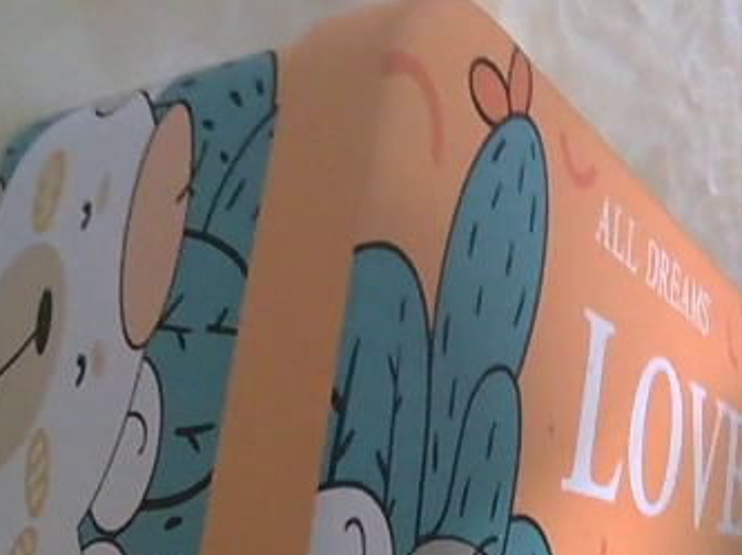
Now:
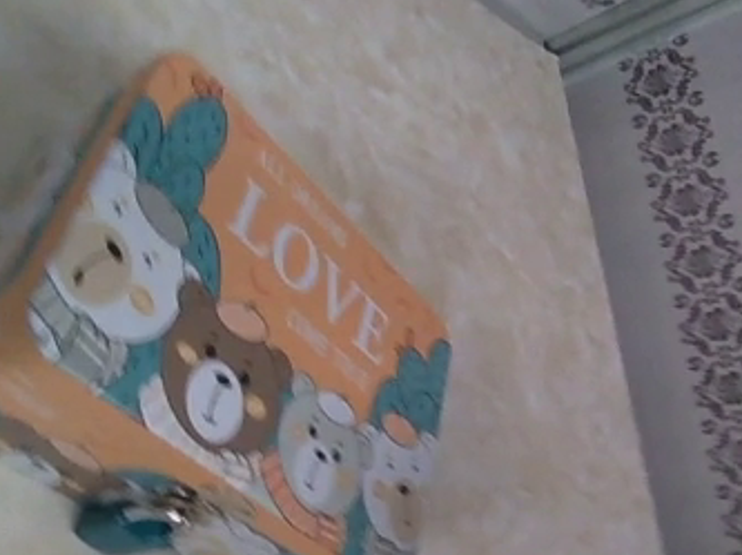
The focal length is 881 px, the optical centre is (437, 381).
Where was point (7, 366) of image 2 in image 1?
out of view
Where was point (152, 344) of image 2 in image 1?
out of view
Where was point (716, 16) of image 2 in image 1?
out of view
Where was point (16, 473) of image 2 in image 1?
out of view
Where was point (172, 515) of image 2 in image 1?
out of view
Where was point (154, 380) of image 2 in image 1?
out of view
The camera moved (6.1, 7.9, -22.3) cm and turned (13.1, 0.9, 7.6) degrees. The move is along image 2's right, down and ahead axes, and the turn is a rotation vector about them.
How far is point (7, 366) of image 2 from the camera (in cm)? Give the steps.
In image 1: out of view, so can't triangulate
Depth by eye ≈ 23.3 cm
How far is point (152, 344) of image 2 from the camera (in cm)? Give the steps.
In image 1: out of view, so can't triangulate
Depth by eye ≈ 25.4 cm
